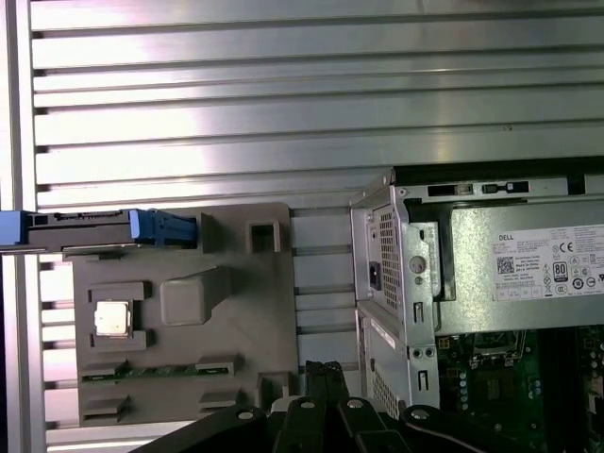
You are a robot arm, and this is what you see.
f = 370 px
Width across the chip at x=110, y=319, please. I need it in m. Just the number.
0.03

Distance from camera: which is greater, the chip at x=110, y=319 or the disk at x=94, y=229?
chip

